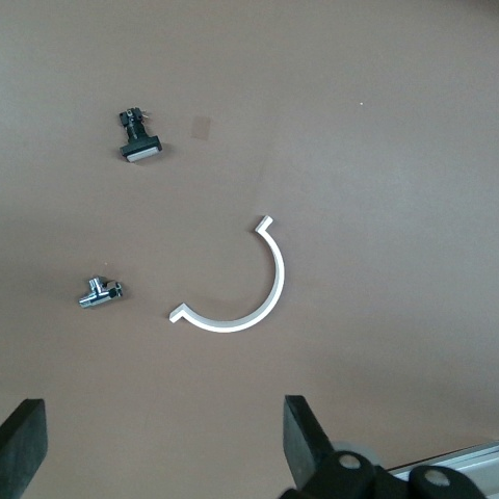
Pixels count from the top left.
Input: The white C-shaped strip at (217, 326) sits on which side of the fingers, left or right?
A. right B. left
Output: A
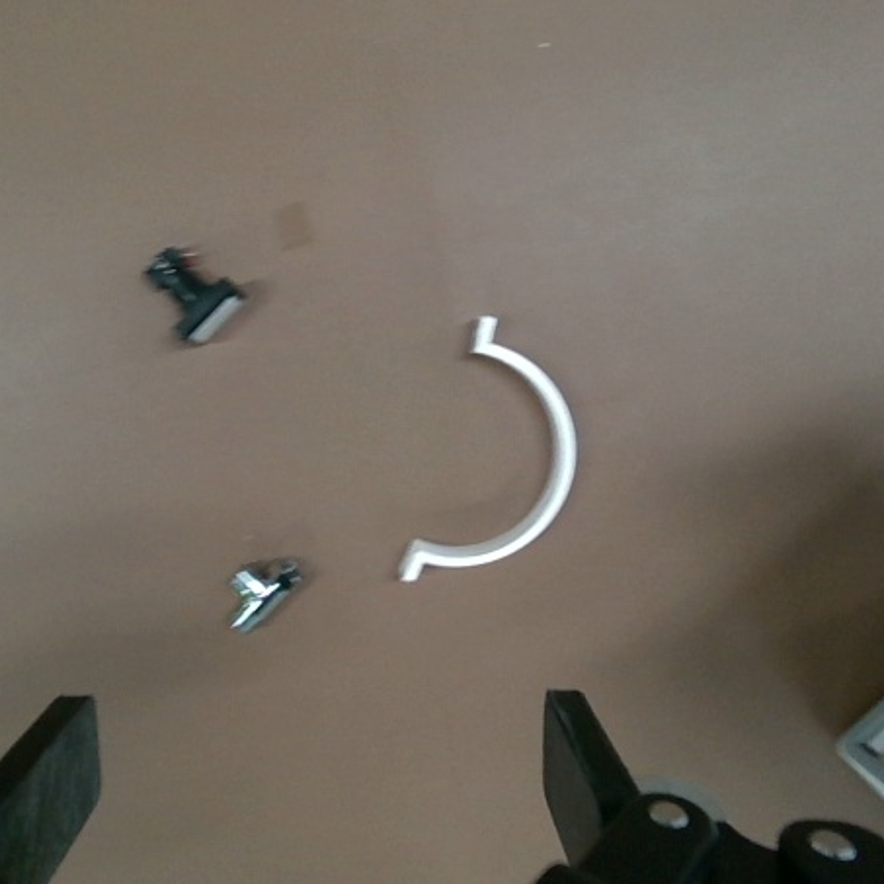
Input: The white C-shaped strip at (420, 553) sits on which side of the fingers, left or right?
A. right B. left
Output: A
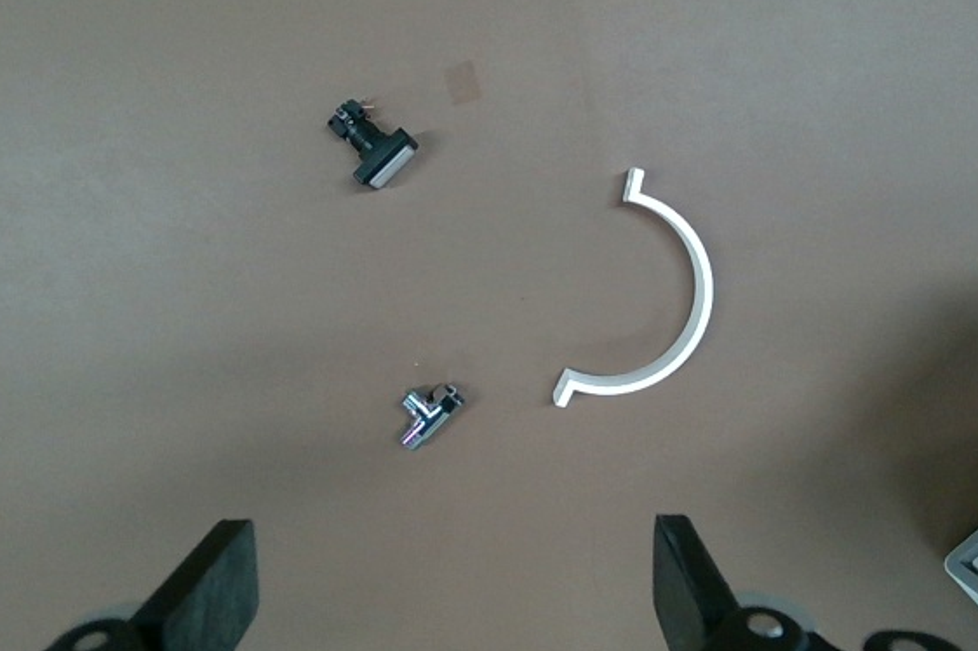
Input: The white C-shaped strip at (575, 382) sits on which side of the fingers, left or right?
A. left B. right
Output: B
